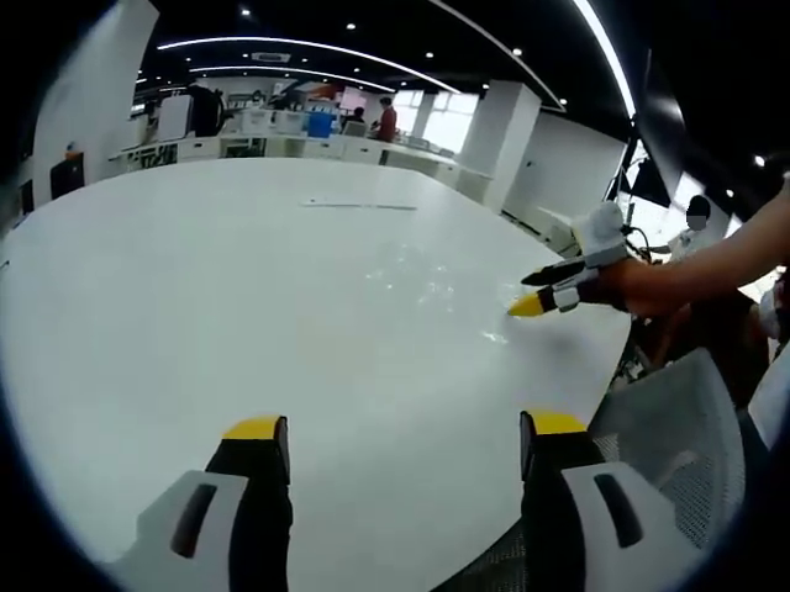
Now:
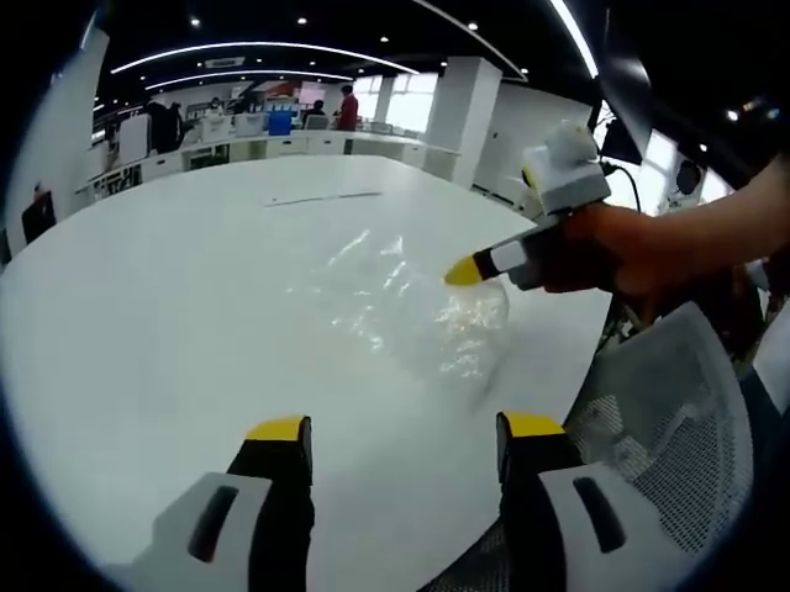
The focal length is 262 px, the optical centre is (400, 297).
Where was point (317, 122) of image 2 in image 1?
[356, 129]
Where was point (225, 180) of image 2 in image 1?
[259, 173]
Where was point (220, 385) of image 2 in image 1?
[241, 368]
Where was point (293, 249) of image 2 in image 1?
[327, 250]
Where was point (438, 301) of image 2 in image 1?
[463, 319]
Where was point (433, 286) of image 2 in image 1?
[459, 305]
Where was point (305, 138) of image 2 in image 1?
[343, 143]
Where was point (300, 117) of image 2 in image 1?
[339, 122]
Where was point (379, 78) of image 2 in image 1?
[420, 93]
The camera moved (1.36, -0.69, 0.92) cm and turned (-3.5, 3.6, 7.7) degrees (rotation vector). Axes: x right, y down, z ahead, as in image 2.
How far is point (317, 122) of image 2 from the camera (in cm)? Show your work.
Match in image 1: (356, 129)
Lens distortion: too large to triangulate
Depth by eye ≈ 331.5 cm
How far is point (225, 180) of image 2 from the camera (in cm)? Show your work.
Match in image 1: (259, 173)
Lens distortion: too large to triangulate
Depth by eye ≈ 57.3 cm
